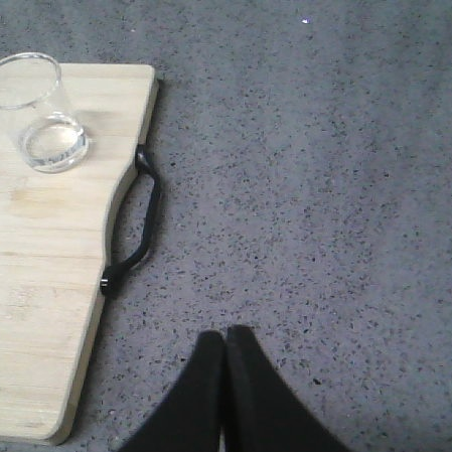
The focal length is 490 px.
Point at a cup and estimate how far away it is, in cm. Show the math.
Position in the image: (51, 146)
Edges: (6, 133), (65, 93)
Apparent size = sqrt((65 - 6)^2 + (133 - 93)^2) = 71 px
True size: about 4.4 cm
Depth = focal length * true size / apparent size = 490 * 4.4 / 71 = 30.4 cm
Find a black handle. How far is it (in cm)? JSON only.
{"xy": [112, 277], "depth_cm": 28.6}
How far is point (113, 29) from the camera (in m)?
0.447
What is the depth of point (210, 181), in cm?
33.9
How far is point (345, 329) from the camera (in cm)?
27.3
